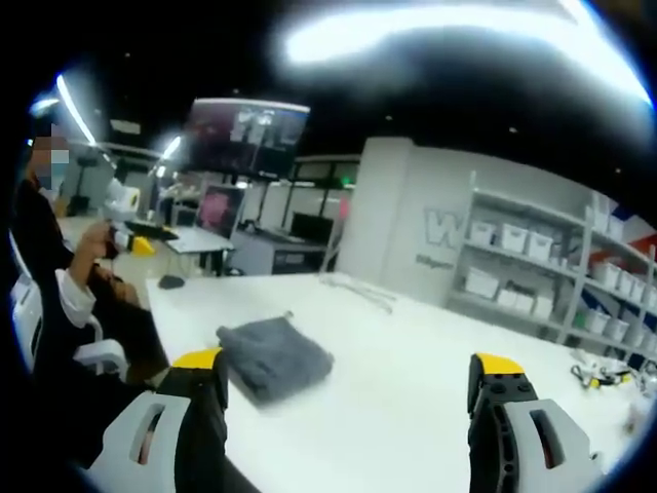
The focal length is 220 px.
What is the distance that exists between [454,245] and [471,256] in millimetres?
309

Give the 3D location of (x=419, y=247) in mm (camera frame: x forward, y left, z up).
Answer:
(3155, -1170, 112)

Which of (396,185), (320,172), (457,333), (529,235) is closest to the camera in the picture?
(457,333)

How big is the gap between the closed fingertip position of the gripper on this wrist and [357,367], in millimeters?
391

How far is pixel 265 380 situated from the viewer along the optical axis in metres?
0.282

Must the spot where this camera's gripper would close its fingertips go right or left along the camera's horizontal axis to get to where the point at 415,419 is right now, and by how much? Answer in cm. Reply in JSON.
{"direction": "right", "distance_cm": 12.3}

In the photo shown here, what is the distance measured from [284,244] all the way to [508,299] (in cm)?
296.6

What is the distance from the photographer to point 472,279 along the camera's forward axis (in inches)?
92.86

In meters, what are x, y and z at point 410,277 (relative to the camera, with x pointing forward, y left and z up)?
(3.213, -1.042, -0.358)

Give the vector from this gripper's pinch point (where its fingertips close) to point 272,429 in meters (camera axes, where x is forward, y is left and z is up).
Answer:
(0.098, 0.111, -0.197)

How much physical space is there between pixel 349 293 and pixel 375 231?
2.333 m

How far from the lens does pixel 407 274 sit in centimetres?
324.0

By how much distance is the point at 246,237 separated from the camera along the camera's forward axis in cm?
267.1

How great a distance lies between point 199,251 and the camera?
0.657 metres

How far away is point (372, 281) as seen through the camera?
3.315 m

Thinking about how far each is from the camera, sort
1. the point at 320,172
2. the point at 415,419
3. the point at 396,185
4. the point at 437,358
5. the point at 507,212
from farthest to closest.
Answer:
the point at 320,172, the point at 396,185, the point at 507,212, the point at 437,358, the point at 415,419

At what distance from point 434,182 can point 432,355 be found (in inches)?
120.96

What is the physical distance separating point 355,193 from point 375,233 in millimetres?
751

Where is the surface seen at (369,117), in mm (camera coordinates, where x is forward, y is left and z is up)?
(2948, -429, 2170)

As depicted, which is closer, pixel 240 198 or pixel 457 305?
pixel 240 198

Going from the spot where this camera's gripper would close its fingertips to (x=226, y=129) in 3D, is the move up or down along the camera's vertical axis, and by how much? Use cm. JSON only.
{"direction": "up", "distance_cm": 59.5}

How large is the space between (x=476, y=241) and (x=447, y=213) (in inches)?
35.20

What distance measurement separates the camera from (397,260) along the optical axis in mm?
3316

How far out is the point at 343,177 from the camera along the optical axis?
4426 millimetres

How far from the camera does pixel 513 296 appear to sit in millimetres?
2094

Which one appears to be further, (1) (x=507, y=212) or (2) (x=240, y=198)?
(1) (x=507, y=212)

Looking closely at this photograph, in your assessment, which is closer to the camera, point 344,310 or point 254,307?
point 254,307
